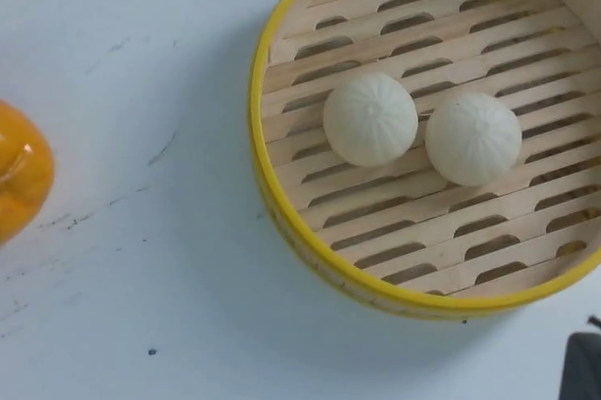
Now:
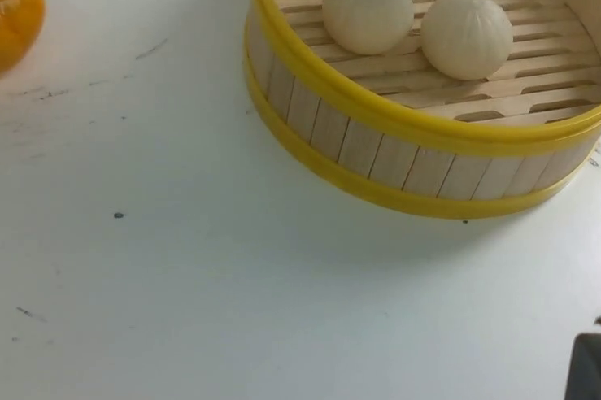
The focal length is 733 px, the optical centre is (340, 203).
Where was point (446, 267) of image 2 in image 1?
[442, 373]
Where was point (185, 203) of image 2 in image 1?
[206, 331]
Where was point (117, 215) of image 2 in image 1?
[151, 352]
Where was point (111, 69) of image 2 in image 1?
[126, 181]
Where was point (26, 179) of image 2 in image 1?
[68, 321]
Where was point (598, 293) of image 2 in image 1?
hidden
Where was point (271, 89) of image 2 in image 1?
[276, 215]
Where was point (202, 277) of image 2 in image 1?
out of view
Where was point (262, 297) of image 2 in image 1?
out of view
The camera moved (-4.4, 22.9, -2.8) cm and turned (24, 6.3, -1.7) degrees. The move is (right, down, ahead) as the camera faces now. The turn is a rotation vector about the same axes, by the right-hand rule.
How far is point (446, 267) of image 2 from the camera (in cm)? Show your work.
In image 1: (442, 373)
Lens distortion: small
Without the rotation = (442, 373) rotated by (-24, -6.3, 1.7) degrees = (361, 755)
Disparity in y = 755 - 267 = 488 px
Pixels from centre = 755 - 203 = 552 px
Depth = (focal length * move down - pixels from centre * move ahead) / disparity = (733 * 22.9 - 552 * (-2.8)) / 488 = (16785.7 - (-1545.6)) / 488 = 18331.3 / 488 = 37.6 cm
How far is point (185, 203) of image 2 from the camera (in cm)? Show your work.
In image 1: (206, 331)
Lens distortion: small
Without the rotation = (206, 331) rotated by (-24, -6.3, 1.7) degrees = (75, 700)
Disparity in y = 700 - 203 = 497 px
Pixels from centre = 700 - 203 = 497 px
Depth = (focal length * move down - pixels from centre * move ahead) / disparity = (733 * 22.9 - 497 * (-2.8)) / 497 = (16785.7 - (-1391.6)) / 497 = 18177.3 / 497 = 36.6 cm
